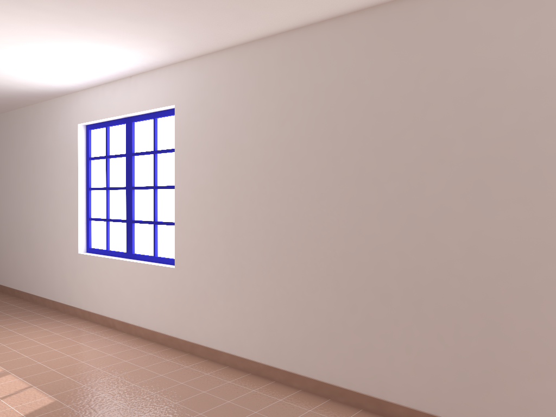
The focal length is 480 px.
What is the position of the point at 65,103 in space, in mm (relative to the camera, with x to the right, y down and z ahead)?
(-2422, -1200, 5501)

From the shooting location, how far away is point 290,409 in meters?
3.02

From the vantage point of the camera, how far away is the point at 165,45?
370cm

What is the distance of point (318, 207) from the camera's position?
323cm

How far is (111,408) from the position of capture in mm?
3022

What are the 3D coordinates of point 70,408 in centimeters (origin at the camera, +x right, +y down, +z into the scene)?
(-131, 125, 303)

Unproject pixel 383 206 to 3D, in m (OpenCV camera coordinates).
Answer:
(0.64, -0.01, 2.92)

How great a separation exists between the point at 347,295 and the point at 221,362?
4.45 feet

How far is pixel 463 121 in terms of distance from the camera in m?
2.60

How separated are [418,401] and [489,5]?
221 centimetres

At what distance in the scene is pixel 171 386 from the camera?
3.38 meters

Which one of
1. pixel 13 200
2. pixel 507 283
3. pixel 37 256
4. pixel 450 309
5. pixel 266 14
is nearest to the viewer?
pixel 507 283

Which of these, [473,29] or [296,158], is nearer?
[473,29]

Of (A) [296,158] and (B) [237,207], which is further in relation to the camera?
(B) [237,207]

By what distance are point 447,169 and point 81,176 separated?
4.13 meters

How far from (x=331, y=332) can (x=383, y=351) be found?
38 cm

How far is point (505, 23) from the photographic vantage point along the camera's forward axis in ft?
8.08

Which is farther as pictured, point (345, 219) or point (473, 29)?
point (345, 219)

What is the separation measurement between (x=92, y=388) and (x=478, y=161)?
9.50 feet

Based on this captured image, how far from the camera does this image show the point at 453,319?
104 inches

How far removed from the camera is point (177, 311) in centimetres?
422

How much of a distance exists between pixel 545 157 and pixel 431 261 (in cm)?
80

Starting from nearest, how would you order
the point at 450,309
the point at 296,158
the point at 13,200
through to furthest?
the point at 450,309 → the point at 296,158 → the point at 13,200
